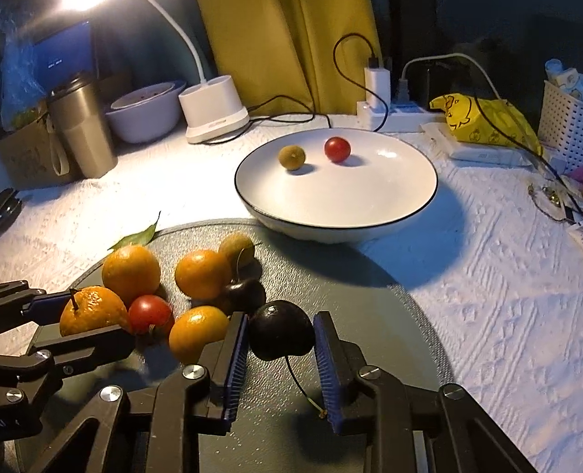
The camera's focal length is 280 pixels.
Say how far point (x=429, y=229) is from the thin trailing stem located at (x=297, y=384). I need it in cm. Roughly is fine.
about 16 centimetres

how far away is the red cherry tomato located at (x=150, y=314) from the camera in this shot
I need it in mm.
about 149 millimetres

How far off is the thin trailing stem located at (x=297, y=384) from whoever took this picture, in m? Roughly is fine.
about 0.13 metres

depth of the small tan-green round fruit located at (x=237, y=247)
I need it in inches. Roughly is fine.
about 7 inches

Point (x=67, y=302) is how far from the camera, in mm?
about 126 millimetres

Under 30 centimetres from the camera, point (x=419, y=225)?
yes

